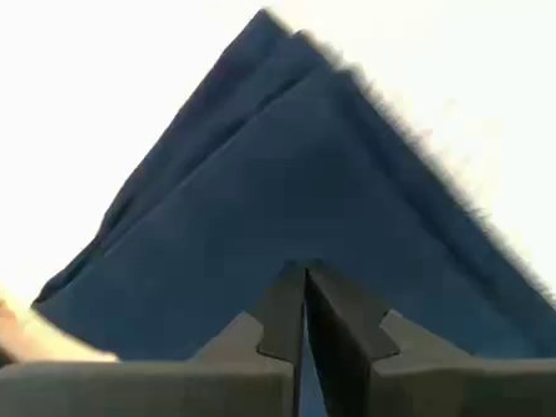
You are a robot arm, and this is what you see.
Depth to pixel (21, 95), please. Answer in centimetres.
Roughly 13.0 centimetres from the viewpoint.

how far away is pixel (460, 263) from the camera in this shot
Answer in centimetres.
About 13.8 centimetres.

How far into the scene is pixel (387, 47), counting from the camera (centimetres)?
Looks like 12.2 centimetres.

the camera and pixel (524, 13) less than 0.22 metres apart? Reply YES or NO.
YES

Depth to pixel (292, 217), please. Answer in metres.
Somewhere near 0.134 metres.

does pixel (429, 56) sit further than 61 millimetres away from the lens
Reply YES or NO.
YES

